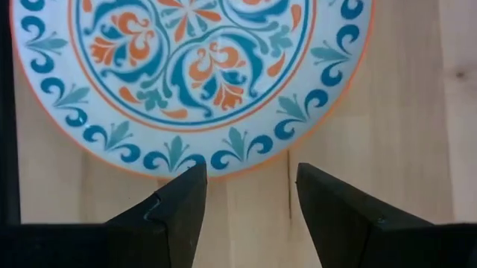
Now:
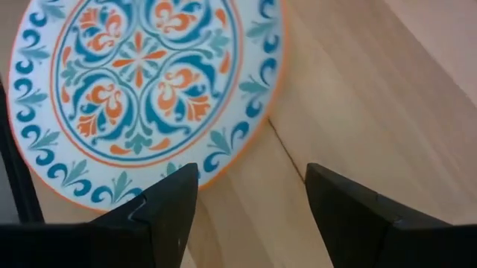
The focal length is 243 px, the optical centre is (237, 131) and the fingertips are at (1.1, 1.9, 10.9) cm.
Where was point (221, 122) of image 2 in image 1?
[246, 124]
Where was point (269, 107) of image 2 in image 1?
[299, 139]
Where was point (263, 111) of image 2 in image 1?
[293, 140]
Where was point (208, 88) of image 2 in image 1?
[248, 82]
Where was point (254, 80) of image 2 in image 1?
[297, 103]
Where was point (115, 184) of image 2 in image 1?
[113, 130]
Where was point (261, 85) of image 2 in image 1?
[302, 112]
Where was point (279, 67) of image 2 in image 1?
[327, 106]
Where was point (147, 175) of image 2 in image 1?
[149, 137]
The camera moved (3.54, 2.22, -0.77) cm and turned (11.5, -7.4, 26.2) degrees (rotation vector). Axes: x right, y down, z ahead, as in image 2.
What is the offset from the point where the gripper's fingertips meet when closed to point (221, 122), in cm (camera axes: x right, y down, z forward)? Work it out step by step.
Same point in image 1: (246, 124)
Lens distortion: small
With the camera's turn undone = (246, 124) rotated by (-11.5, 7.4, -26.2) degrees = (284, 161)
Parallax in x = 284 - 221 = 63 px
Pixels from centre = 284 - 237 = 47 px
Depth = (focal length * move right - pixels from centre * move ahead) / parallax = (243 * 3.54 - 47 * (-0.77)) / 63 = (860.22 - (-36.19)) / 63 = 896.41 / 63 = 14.2 cm
Right of the camera = (x - centre x) * depth / focal length = (221 - 237) * 14.2 / 243 = -0.9 cm
Down from the camera = (y - centre y) * depth / focal length = (122 - 131) * 14.2 / 243 = -0.5 cm
Offset = (right, down, depth) - fingertips = (-0.9, -0.5, 14.2) - (1.1, 1.9, 10.9) = (-2.0, -2.4, 3.3) cm
Between the fingers? no
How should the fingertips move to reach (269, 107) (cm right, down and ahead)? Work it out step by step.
Same point in image 1: (299, 139)
Lens distortion: small
With the camera's turn undone = (299, 139) rotated by (-11.5, 7.4, -26.2) degrees = (342, 151)
Parallax in x = 342 - 269 = 73 px
Pixels from centre = 342 - 237 = 105 px
Depth = (focal length * move right - pixels from centre * move ahead) / parallax = (243 * 3.54 - 105 * (-0.77)) / 73 = (860.22 - (-80.85)) / 73 = 941.07 / 73 = 12.9 cm
Right of the camera = (x - centre x) * depth / focal length = (269 - 237) * 12.9 / 243 = 1.7 cm
Down from the camera = (y - centre y) * depth / focal length = (107 - 131) * 12.9 / 243 = -1.3 cm
Offset = (right, down, depth) - fingertips = (1.7, -1.3, 12.9) - (1.1, 1.9, 10.9) = (0.6, -3.2, 2.0) cm
Between the fingers? no
